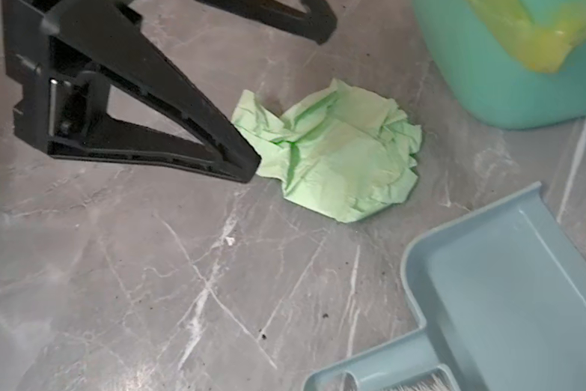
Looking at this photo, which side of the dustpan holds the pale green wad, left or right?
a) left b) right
a) left
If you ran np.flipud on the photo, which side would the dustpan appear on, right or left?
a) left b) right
b) right
